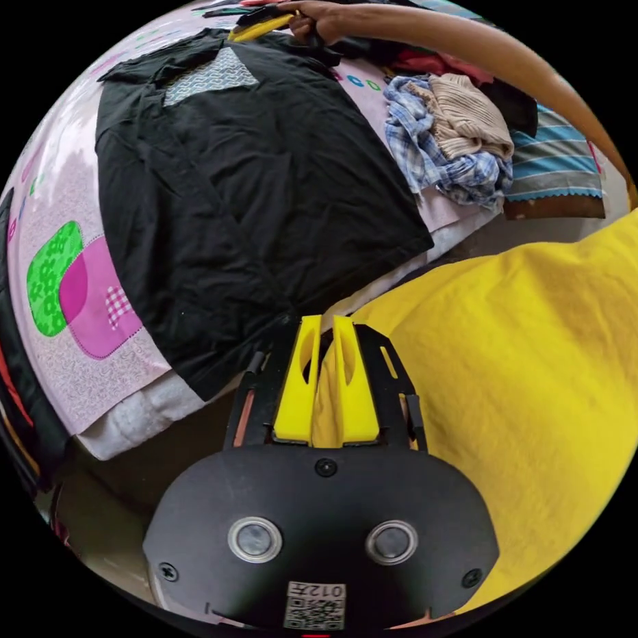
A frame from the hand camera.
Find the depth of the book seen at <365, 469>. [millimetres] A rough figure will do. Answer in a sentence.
I can't find the book in this picture.
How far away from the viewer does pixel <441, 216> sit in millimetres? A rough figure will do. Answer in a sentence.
I'd estimate 381 millimeters.
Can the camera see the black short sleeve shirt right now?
yes
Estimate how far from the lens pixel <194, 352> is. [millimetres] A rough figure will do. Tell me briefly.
Approximately 209 millimeters.
